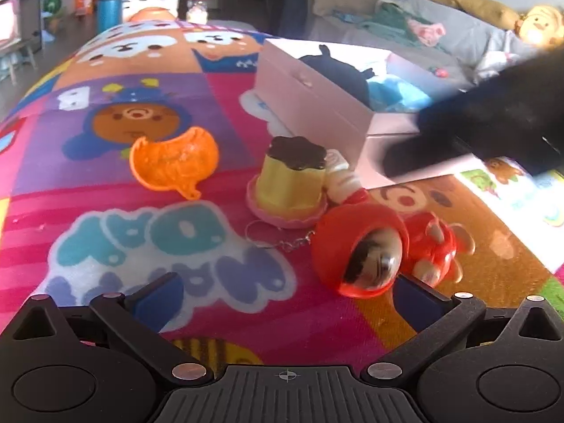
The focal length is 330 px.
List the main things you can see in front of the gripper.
There is a pudding-shaped toy, a glossy red-orange toy with a chain, a small orange toy and an open pink box on a colourful cartoon-print surface.
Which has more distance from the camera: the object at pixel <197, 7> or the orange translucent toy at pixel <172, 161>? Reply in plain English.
The more distant is the object at pixel <197, 7>.
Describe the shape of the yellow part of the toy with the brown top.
It is a short, stubby cylinder, like a moulded pudding.
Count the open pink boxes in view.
Just one.
